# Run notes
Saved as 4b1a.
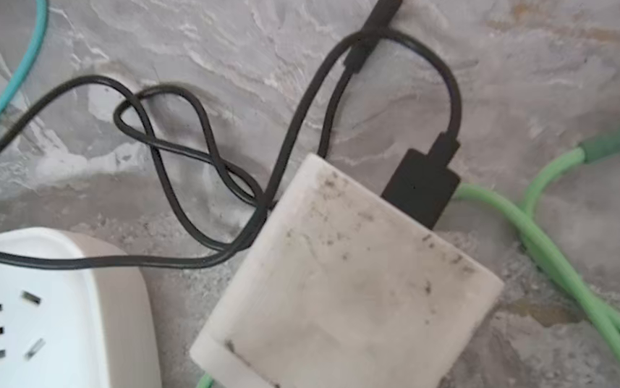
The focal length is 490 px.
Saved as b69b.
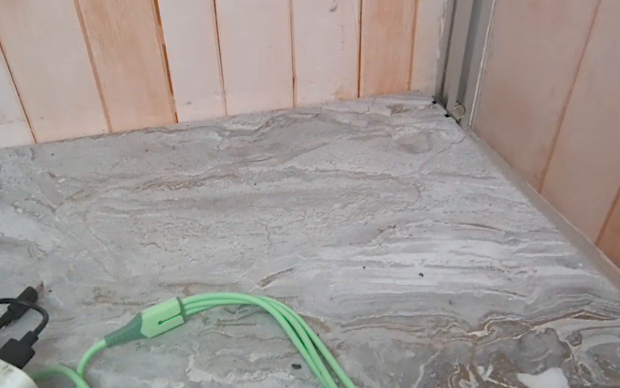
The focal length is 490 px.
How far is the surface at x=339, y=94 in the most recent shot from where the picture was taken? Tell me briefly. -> I'd estimate 52 centimeters.
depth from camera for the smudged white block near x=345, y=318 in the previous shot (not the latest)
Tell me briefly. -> It's 11 centimeters away.
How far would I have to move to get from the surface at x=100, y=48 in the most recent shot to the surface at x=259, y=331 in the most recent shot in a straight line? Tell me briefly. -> ~32 centimeters
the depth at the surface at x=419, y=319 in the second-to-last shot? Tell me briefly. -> 11 centimeters, roughly.
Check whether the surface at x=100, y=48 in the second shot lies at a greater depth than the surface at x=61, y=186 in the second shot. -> yes
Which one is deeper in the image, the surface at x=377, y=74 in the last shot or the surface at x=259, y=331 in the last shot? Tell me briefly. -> Probably the surface at x=377, y=74 in the last shot.
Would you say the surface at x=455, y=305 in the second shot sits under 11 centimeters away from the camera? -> no
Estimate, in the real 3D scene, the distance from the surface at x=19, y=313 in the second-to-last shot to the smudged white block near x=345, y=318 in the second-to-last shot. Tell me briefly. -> Roughly 10 centimeters in a straight line.
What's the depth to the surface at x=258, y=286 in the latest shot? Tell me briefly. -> The surface at x=258, y=286 in the latest shot sits about 28 centimeters away.
